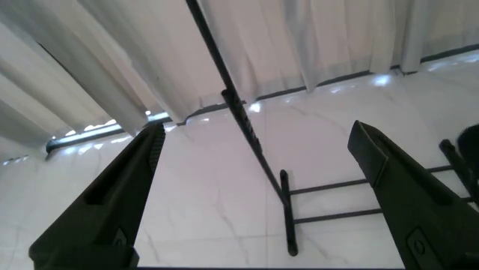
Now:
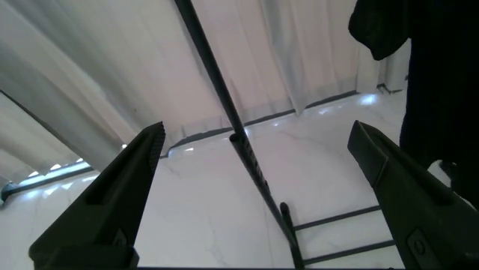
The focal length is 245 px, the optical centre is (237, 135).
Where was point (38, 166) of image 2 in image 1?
[75, 125]
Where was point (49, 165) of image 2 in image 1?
[84, 125]
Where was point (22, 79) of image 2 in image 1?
[64, 44]
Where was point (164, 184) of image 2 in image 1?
[180, 148]
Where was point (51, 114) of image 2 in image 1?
[86, 78]
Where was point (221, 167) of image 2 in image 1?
[231, 136]
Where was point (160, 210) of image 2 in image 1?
[175, 169]
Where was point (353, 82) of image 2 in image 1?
[367, 62]
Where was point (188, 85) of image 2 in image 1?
[206, 58]
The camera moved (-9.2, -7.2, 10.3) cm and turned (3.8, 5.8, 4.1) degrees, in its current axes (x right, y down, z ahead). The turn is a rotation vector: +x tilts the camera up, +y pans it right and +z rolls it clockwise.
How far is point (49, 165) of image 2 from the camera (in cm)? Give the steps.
Match in image 1: (84, 125)
Lens distortion: small
With the camera's turn undone = (84, 125) rotated by (-3.8, -5.8, -4.1) degrees = (47, 154)
Disparity in y = 154 - 165 = -11 px
Pixels from centre = 154 - 135 = 19 px
Depth = (focal length * move down - pixels from centre * move ahead) / disparity = (245 * (-7.2) - 19 * 10.3) / (-11) = (-1764 - 195.7) / (-11) = -1959.7 / (-11) = 178.2 cm
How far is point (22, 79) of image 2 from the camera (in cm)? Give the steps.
Match in image 1: (64, 44)
Lens distortion: small
With the camera's turn undone = (64, 44) rotated by (-3.8, -5.8, -4.1) degrees = (22, 70)
Disparity in y = 70 - 79 = -9 px, too small to triangulate
Depth ~ 120.6 cm
